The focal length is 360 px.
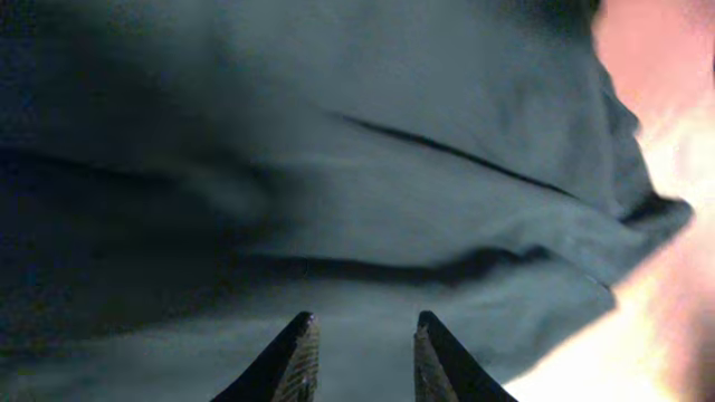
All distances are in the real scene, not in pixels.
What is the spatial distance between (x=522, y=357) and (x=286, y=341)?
0.546ft

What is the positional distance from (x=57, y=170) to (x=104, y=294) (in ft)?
0.131

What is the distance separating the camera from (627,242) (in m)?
0.226

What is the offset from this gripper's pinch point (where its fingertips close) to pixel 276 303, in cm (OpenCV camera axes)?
(-3.1, 0.4, 4.1)

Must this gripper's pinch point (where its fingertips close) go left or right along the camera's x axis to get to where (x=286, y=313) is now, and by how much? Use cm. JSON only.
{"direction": "left", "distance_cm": 2.7}

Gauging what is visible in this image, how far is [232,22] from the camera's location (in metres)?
0.127

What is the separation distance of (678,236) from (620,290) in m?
0.072

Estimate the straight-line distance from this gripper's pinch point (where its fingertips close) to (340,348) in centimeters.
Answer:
5.9

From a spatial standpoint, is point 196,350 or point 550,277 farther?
point 550,277

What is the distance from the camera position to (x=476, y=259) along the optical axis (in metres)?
0.176

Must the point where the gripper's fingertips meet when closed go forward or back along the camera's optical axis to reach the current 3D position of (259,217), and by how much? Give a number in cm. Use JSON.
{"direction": "forward", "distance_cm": 3.7}

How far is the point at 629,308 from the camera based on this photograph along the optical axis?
234 millimetres

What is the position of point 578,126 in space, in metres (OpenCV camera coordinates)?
(0.124, -0.043, 0.205)

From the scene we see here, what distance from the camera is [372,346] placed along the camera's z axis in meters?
0.154

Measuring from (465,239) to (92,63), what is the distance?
0.518 feet

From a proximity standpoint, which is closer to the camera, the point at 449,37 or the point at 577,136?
the point at 449,37

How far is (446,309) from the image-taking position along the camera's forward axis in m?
0.169

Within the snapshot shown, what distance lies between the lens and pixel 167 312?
0.394 ft

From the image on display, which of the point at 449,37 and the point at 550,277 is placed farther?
the point at 550,277

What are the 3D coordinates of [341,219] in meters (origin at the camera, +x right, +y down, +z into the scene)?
(-0.008, 0.007, 0.146)

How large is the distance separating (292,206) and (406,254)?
5.5 cm

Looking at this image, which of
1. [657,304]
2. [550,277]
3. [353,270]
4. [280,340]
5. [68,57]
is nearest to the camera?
[280,340]

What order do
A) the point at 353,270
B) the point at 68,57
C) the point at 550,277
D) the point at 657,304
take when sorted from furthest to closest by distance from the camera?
the point at 657,304 > the point at 550,277 > the point at 353,270 > the point at 68,57

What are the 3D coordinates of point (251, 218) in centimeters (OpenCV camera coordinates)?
(-3.9, 0.6, 13.1)

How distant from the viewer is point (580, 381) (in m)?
0.216

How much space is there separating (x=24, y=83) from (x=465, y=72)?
16.2 centimetres

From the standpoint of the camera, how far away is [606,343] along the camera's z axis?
8.87 inches
